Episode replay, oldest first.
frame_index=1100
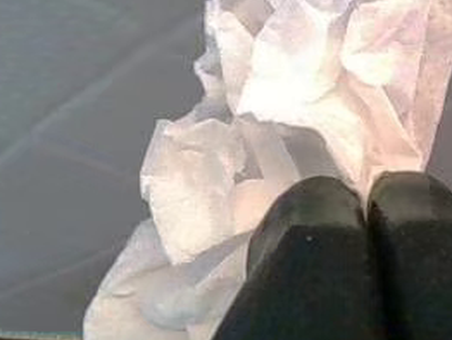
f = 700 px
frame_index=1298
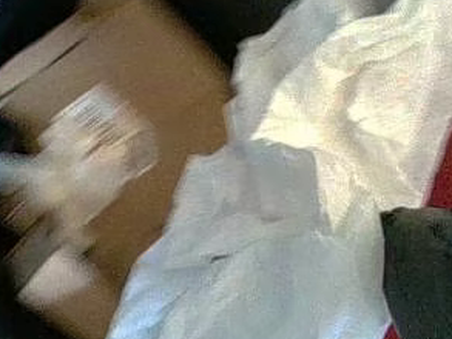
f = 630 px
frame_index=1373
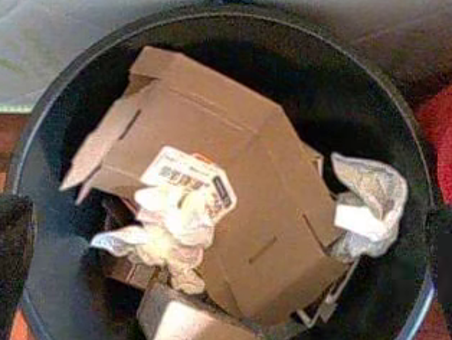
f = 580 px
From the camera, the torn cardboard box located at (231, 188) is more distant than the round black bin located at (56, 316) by 10.0cm.
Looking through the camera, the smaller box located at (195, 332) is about 45.5cm away.
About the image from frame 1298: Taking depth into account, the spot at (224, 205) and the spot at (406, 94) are 3.9cm apart.
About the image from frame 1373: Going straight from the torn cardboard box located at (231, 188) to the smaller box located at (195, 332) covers 12.7cm.
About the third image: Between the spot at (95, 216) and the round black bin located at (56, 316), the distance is 13.5cm.
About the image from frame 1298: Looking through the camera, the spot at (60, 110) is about 48.1cm away.
